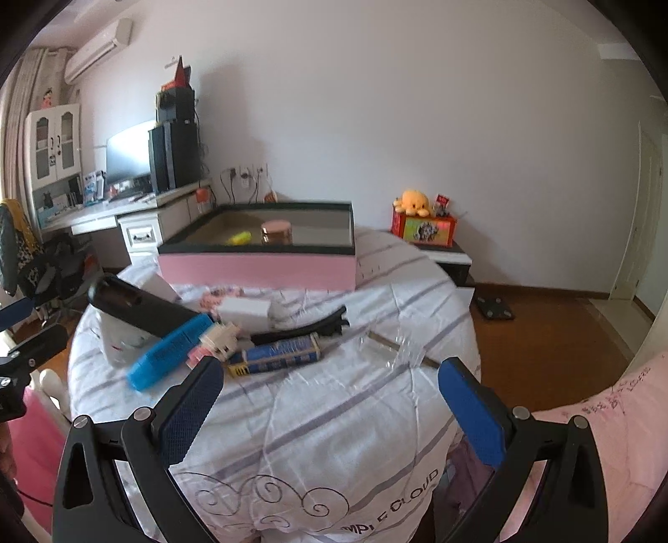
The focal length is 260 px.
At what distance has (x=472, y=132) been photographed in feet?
3.660

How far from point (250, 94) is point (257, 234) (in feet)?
3.915

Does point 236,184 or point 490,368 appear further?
point 236,184

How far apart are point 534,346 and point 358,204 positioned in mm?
1360

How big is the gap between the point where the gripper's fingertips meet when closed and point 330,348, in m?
0.099

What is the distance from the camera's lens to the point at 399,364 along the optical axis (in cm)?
20.8

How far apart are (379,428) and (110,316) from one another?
0.853 ft

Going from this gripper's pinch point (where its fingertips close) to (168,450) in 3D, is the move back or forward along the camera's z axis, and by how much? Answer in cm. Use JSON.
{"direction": "back", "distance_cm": 7.4}

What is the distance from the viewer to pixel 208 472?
0.392 feet

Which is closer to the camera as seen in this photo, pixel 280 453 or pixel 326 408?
pixel 280 453

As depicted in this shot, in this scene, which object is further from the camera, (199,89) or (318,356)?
(199,89)

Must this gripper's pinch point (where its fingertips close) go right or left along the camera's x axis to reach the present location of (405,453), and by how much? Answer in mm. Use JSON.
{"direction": "right", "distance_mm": 51}

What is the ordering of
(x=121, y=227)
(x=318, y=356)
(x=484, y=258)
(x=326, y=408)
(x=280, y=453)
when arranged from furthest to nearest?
(x=484, y=258) > (x=121, y=227) > (x=318, y=356) > (x=326, y=408) > (x=280, y=453)

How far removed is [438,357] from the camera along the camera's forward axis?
21.4cm

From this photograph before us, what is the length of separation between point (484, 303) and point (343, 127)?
1376 millimetres

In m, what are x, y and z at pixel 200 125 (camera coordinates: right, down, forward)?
(-0.770, -0.965, 1.182)

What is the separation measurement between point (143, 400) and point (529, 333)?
1796mm

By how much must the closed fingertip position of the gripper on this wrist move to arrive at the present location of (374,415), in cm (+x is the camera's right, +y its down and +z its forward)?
(3.2, 5.6, 3.7)

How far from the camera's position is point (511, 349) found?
3.739ft

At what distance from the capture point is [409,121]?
113.8 centimetres

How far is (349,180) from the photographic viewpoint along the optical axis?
4.379 feet

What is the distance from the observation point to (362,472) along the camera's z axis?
5.15 inches

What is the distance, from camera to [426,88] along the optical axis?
102.4 centimetres

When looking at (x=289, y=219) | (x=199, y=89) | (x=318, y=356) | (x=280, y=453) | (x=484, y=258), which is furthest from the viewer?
(x=484, y=258)

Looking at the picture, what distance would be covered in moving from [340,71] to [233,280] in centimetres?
135.5

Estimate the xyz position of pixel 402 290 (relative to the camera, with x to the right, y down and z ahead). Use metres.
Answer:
(0.092, 0.005, 0.312)

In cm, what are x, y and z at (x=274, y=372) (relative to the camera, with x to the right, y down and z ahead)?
(-4.5, 7.1, 20.2)
